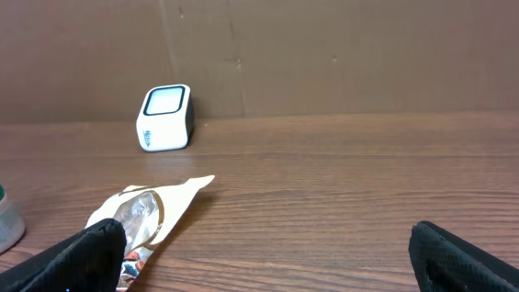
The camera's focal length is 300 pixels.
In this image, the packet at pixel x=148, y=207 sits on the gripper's left.
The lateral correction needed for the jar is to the left.
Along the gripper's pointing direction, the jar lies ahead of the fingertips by 19 cm.
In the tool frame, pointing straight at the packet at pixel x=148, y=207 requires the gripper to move down.
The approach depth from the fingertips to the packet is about 20 cm.
